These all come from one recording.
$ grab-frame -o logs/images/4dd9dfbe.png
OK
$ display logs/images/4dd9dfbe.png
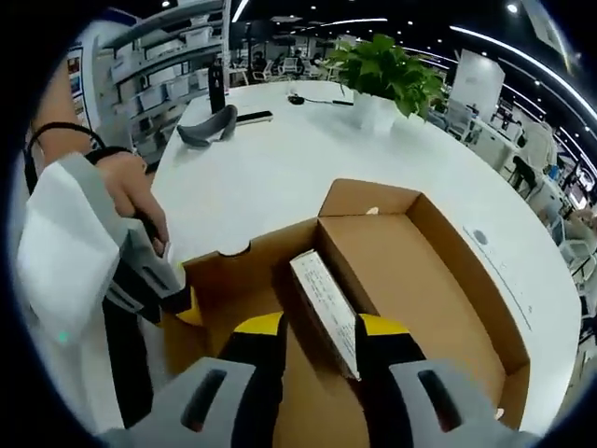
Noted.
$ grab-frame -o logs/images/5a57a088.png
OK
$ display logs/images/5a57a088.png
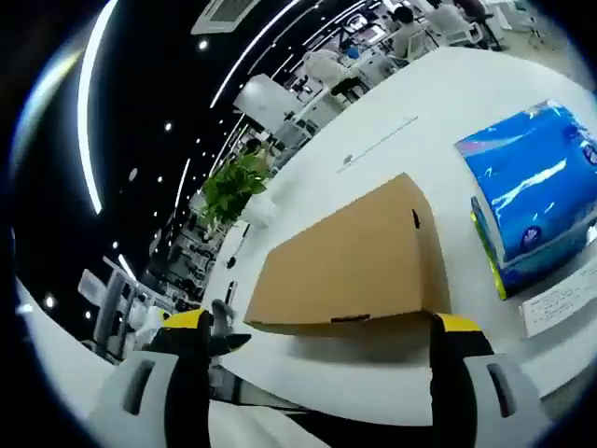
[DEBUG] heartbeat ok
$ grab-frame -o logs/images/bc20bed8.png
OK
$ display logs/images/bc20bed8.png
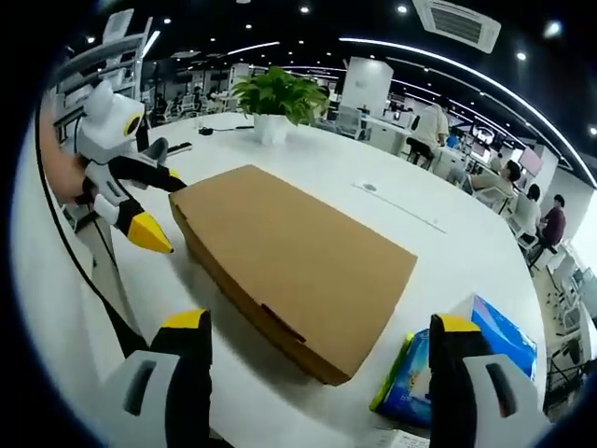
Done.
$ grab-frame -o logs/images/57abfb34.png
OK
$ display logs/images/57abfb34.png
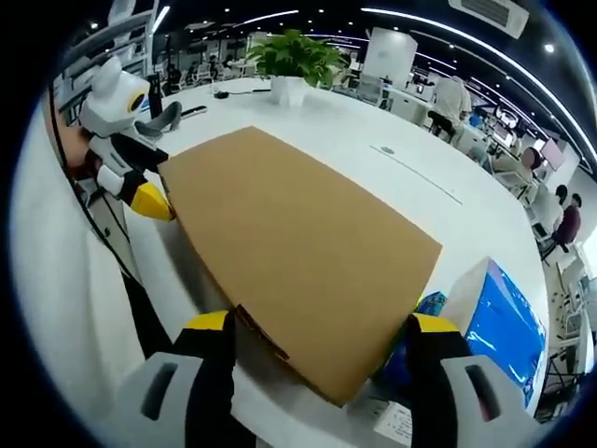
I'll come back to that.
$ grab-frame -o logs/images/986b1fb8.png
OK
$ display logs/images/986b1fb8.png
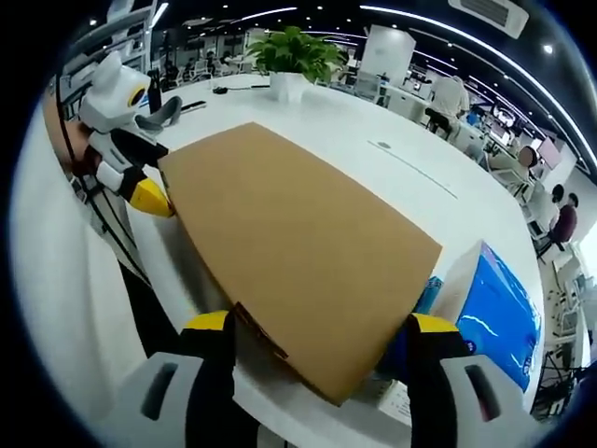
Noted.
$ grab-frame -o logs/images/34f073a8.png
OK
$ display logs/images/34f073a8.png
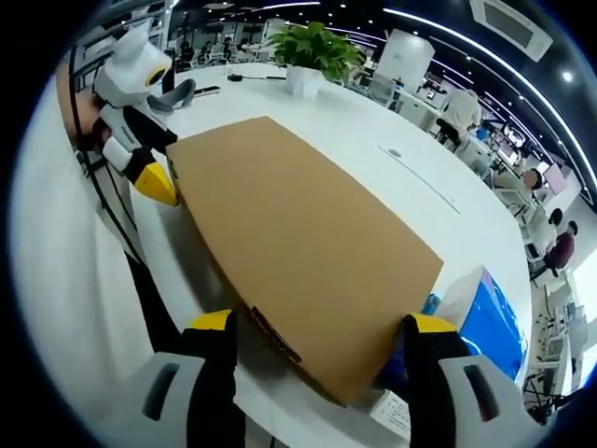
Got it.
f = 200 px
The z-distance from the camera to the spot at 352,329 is 10.3 cm.
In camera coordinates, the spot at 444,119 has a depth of 179.5 cm.
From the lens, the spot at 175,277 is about 17.8 cm away.
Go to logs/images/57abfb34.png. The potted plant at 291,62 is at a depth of 49.1 cm.
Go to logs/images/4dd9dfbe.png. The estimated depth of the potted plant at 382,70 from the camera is 36.4 cm.
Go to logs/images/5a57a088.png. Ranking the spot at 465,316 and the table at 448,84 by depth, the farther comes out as the table at 448,84.
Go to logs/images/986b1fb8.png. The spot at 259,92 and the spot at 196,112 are 35.8 cm apart.
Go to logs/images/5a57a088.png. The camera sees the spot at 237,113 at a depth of 476.2 cm.
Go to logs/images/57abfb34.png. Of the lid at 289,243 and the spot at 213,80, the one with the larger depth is the spot at 213,80.
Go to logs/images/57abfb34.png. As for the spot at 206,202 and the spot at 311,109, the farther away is the spot at 311,109.
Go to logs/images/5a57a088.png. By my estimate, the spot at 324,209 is 51.4 cm from the camera.
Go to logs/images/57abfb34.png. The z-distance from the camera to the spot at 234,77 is 381.6 cm.
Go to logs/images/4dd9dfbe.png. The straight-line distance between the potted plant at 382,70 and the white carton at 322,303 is 54.2 cm.
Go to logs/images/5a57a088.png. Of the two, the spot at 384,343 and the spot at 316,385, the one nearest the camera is the spot at 384,343.
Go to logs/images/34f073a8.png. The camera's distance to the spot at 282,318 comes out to 10.1 cm.
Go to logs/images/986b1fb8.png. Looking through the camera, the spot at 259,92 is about 74.9 cm away.
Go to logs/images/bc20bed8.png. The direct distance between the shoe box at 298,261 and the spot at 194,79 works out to 646.8 cm.
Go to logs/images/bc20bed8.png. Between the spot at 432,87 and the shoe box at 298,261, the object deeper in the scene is the spot at 432,87.
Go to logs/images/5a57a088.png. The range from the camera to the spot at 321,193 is 58.2 cm.
